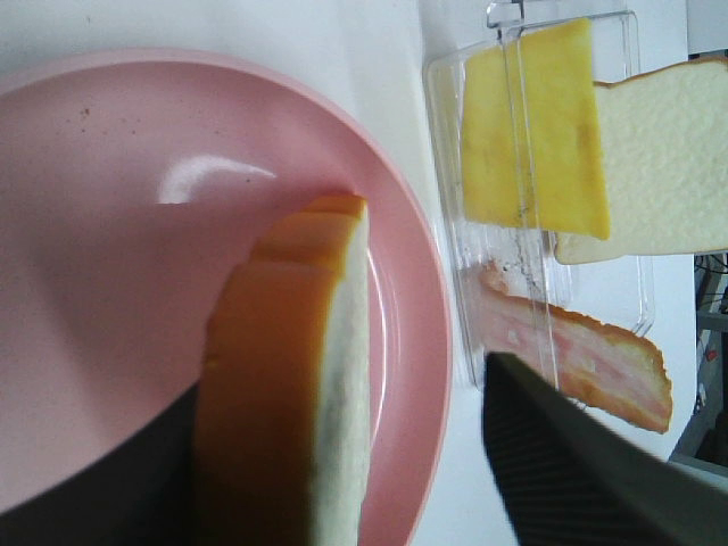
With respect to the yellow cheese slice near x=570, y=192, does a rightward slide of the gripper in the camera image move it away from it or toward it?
toward it
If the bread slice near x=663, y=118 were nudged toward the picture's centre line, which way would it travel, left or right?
left
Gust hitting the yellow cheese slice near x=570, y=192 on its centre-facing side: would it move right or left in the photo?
right
